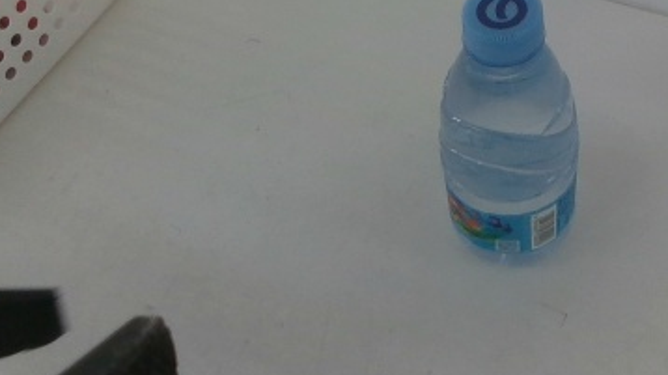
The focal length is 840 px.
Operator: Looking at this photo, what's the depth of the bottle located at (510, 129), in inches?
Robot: roughly 13.5 inches
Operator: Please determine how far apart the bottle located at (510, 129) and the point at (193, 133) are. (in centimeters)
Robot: roughly 23.9 centimeters
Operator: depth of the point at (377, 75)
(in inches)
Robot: roughly 20.6 inches
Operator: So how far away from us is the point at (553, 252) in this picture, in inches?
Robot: roughly 17.1 inches
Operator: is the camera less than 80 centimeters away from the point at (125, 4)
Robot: yes
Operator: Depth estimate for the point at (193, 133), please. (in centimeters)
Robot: roughly 52.2 centimeters
